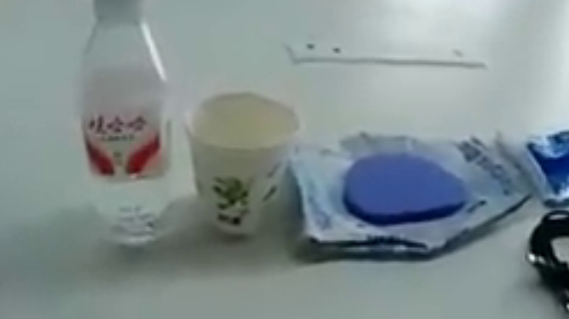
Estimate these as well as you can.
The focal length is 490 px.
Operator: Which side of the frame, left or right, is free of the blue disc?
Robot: left
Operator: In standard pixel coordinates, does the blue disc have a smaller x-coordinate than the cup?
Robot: no
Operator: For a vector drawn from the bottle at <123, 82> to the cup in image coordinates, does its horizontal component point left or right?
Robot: right
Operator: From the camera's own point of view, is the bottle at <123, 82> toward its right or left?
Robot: left
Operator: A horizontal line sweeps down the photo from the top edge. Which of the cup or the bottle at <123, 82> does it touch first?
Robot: the bottle
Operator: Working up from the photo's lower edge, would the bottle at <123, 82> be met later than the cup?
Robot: yes
